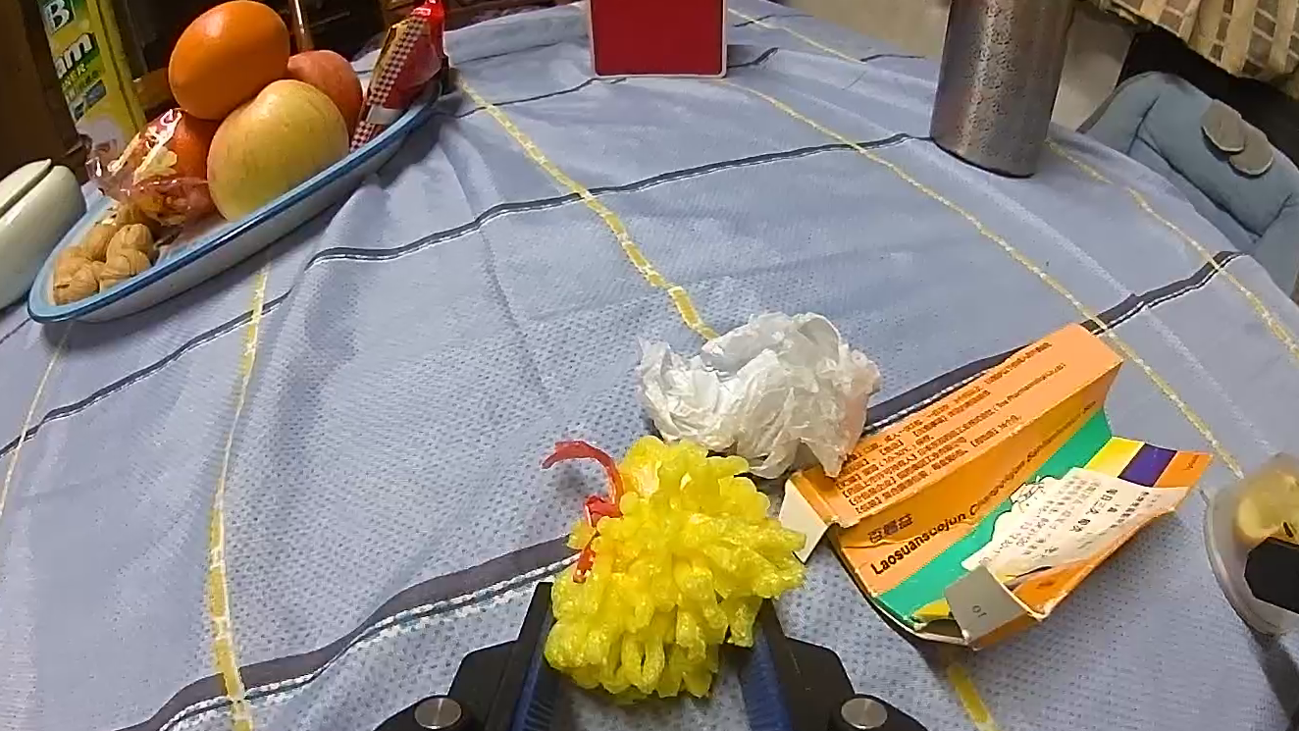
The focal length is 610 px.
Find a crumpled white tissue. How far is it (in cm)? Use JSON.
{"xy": [761, 394], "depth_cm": 13.1}
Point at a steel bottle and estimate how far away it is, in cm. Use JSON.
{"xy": [1007, 7], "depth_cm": 21.0}
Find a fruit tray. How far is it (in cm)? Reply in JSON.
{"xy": [227, 252], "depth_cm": 22.1}
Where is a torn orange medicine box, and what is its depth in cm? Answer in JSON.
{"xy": [992, 497], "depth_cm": 13.5}
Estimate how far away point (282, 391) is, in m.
0.169
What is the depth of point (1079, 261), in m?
0.221
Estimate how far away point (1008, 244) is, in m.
0.227
